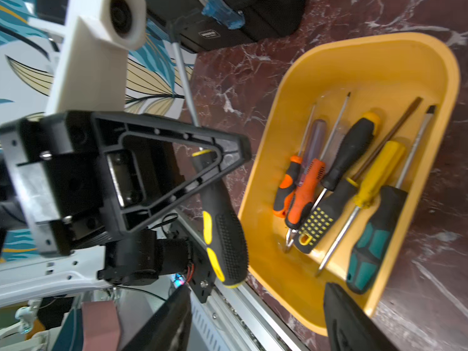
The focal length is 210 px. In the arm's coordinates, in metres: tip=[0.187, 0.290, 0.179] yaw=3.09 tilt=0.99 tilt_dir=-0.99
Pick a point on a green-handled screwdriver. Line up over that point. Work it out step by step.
Green-handled screwdriver: pixel (373, 246)
Going straight down, the gripper lands at: (358, 267)
Gap right in the image ≈ 0.015 m
Gap up in the image ≈ 0.018 m
Image right, in the arm's axes = (cos(yaw), sin(yaw)) = (cos(3.09), sin(3.09)) = (-0.999, 0.052)
Image up, in the arm's axes = (-sin(yaw), cos(yaw)) = (-0.052, -0.999)
Move = gap right × image right + gap up × image up = 0.015 × (-0.999, 0.052) + 0.018 × (-0.052, -0.999) = (-0.016, -0.017) m
Goal = tip + move = (0.187, 0.290) + (-0.016, -0.017) = (0.171, 0.273) m
Distance to move = √((-0.016)² + (-0.017)²) = 0.023 m
Lined up already (within 0.02 m)? 0.023 ≥ 0.02, so no
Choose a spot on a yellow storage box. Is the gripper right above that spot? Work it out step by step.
Yellow storage box: pixel (451, 74)
Going straight down, the gripper lands at: (358, 267)
Gap right in the image ≈ 0.088 m
Gap up in the image ≈ 0.126 m
Image right, in the arm's axes = (cos(yaw), sin(yaw)) = (cos(3.09), sin(3.09)) = (-0.999, 0.052)
Image up, in the arm's axes = (-sin(yaw), cos(yaw)) = (-0.052, -0.999)
Move = gap right × image right + gap up × image up = 0.088 × (-0.999, 0.052) + 0.126 × (-0.052, -0.999) = (-0.094, -0.121) m
Goal = tip + move = (0.187, 0.290) + (-0.094, -0.121) = (0.093, 0.169) m
Distance to move = √((-0.094)² + (-0.121)²) = 0.153 m
Lined up (within 0.02 m)? 0.153 ≥ 0.02, so no
